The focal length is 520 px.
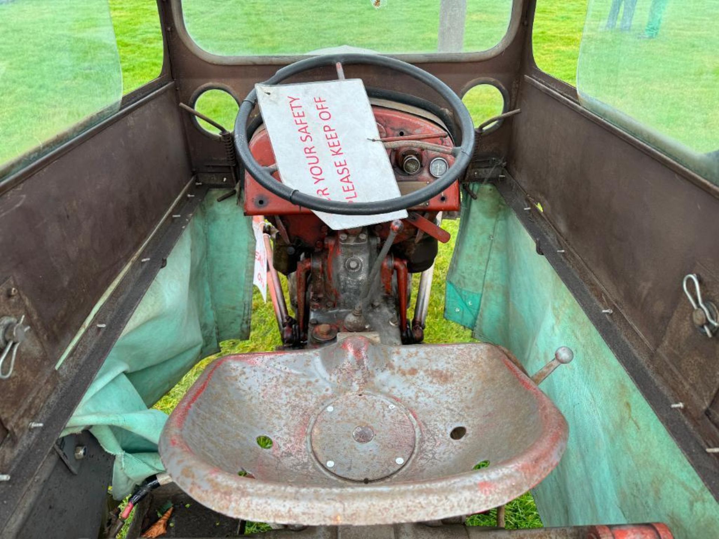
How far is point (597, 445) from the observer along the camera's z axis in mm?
1383

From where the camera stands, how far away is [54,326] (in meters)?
1.21

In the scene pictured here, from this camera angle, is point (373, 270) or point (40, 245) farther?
point (373, 270)

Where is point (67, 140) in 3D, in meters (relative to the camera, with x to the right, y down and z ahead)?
(-0.74, -0.33, 1.33)

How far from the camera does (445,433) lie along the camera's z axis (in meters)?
1.23

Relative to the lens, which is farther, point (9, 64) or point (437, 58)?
point (437, 58)

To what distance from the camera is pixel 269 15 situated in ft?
6.78

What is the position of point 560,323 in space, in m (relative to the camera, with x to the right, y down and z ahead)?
(0.64, 0.18, 1.68)

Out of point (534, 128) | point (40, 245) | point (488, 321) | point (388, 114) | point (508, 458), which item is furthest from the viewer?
point (488, 321)

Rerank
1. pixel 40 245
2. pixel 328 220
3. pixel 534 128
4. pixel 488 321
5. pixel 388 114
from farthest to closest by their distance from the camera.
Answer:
pixel 488 321, pixel 534 128, pixel 388 114, pixel 328 220, pixel 40 245

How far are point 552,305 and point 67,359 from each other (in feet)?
4.75

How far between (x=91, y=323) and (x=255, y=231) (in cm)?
77

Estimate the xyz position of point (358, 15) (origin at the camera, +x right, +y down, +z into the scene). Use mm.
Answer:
(-4, -999, 2062)

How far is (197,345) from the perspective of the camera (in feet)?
7.50

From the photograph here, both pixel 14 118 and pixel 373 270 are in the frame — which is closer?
pixel 14 118

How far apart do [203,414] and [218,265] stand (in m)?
1.48

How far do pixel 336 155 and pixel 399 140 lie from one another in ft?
0.64

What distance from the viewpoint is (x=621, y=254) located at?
4.52 ft

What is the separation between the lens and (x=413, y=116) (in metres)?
1.71

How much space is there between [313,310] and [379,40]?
1.11 metres

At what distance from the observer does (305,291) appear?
6.70 ft

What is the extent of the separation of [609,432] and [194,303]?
1.66 meters

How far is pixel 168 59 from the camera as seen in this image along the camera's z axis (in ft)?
6.88
